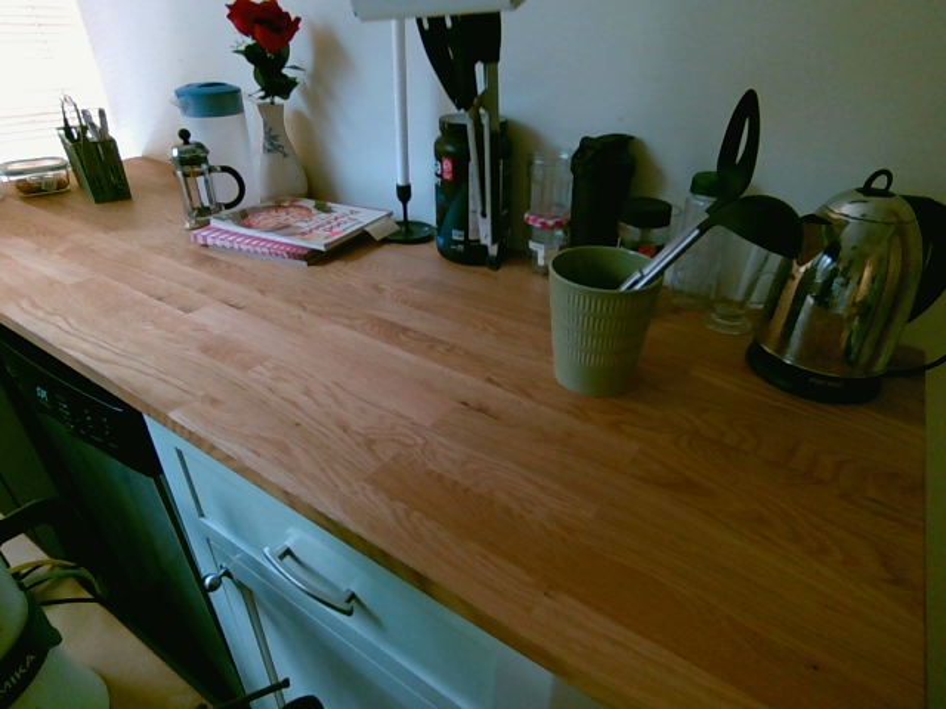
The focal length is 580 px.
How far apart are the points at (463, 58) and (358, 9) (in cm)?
12.3
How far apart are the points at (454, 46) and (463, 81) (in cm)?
3.6
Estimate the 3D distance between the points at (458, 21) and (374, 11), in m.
0.10
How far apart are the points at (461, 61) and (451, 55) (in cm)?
1.2
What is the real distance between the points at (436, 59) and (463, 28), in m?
0.04
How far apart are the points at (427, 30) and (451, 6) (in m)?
0.05
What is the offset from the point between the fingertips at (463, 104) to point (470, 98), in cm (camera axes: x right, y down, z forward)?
0.8, -0.4, -0.7
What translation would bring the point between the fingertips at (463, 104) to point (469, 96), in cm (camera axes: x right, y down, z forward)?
0.7, -0.4, -1.0
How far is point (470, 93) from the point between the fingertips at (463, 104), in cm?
1.5
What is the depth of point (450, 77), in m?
0.61
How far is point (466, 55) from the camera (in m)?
0.60
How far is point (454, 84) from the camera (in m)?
0.62
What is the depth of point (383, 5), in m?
0.58
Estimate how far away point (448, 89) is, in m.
0.62
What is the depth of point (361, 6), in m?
0.60
